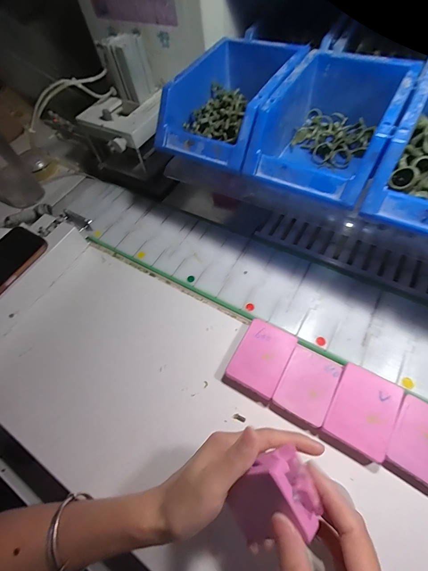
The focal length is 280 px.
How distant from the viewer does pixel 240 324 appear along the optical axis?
0.364 meters

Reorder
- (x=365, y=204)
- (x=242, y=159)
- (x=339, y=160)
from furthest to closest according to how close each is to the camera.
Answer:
(x=339, y=160) → (x=242, y=159) → (x=365, y=204)

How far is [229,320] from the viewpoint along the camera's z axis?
1.210 ft

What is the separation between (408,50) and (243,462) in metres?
0.496

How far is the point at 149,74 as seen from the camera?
1.448 ft

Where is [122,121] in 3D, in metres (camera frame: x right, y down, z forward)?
(-0.144, -0.259, 0.435)

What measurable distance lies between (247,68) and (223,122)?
97 mm

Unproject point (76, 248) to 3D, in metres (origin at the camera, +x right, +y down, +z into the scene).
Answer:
(-0.221, -0.060, 0.442)

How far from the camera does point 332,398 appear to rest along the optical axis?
29.1 centimetres

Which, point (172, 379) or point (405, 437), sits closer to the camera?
point (405, 437)

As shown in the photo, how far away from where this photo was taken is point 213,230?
44.0 cm

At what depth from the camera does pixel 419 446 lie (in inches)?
10.37

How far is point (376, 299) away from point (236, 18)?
0.425 metres

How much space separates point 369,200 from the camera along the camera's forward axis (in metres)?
0.253

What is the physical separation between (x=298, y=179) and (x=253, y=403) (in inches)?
9.78

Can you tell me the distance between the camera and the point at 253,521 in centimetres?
21.0

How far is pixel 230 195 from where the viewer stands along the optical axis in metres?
0.352

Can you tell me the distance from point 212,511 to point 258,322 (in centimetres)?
19.4

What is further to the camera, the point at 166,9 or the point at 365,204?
the point at 166,9

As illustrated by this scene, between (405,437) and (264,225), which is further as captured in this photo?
(264,225)

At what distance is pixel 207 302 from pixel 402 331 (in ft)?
0.794

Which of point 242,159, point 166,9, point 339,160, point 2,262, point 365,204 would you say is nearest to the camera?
point 365,204

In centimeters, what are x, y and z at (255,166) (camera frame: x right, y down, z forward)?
(4.4, -12.8, 29.6)
